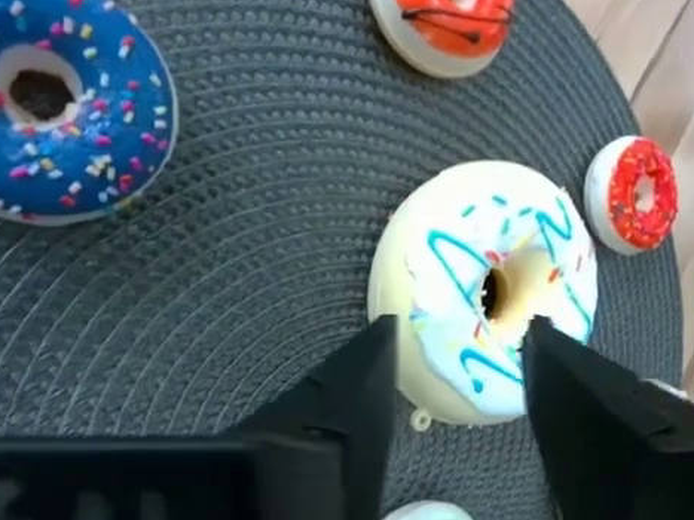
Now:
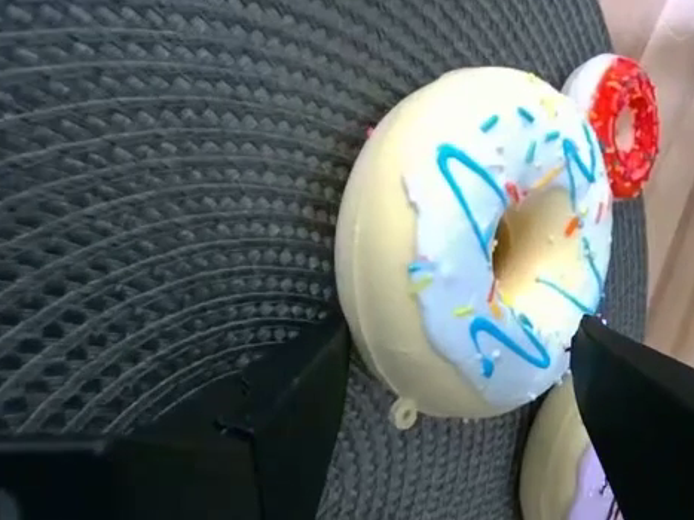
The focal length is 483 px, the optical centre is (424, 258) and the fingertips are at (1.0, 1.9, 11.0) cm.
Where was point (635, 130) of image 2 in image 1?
[655, 194]
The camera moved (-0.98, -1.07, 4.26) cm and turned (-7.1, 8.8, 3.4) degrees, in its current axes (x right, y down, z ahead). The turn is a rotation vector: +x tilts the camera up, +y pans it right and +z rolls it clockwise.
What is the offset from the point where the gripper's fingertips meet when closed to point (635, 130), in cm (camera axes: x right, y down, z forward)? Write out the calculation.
In image 1: (655, 194)
Lens distortion: small
With the camera's turn undone = (655, 194) rotated by (7.1, -8.8, -3.4) degrees = (568, 126)
Parallax in x = 568 − 635 = -67 px
Pixels from centre = 568 − 424 = 144 px
Depth = (focal length × move right − pixels from centre × move ahead) / parallax = (483 × (-0.98) − 144 × 4.26) / (-67) = (-473.34 − 613.44) / (-67) = -1086.78 / (-67) = 16.2 cm
Right of the camera = (x − centre x) × depth / focal length = (635 − 424) × 16.2 / 483 = 7.1 cm
Down from the camera = (y − centre y) × depth / focal length = (130 − 258) × 16.2 / 483 = -4.3 cm
Offset = (right, down, depth) − fingertips = (7.1, -4.3, 16.2) − (1.0, 1.9, 11.0) = (6.1, -6.2, 5.2) cm
Would closing now pinch that exact spot? no
